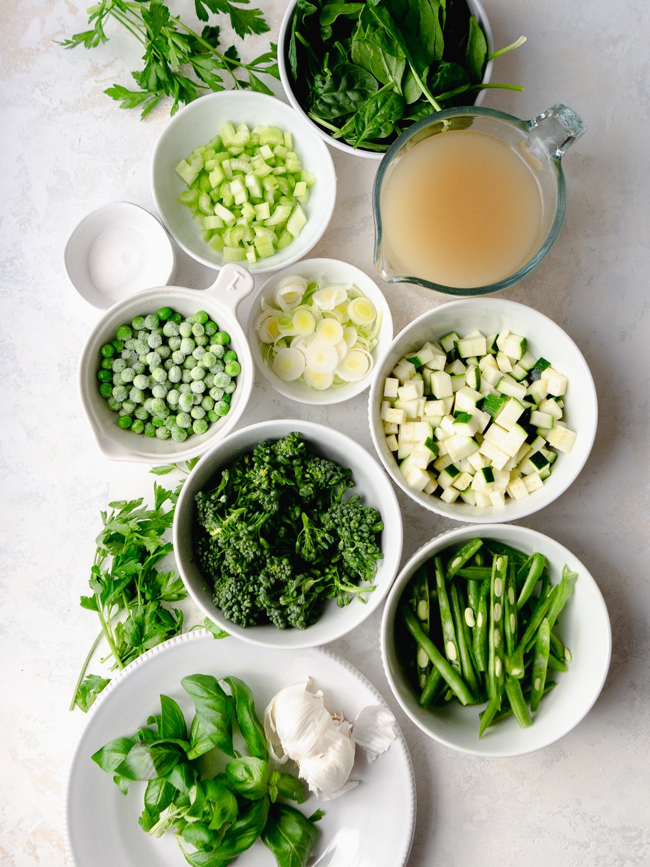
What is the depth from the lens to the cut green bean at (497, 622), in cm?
47.7
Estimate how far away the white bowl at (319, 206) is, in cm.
51.4
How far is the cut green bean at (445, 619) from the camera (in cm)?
48.5
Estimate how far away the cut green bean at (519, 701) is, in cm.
47.4
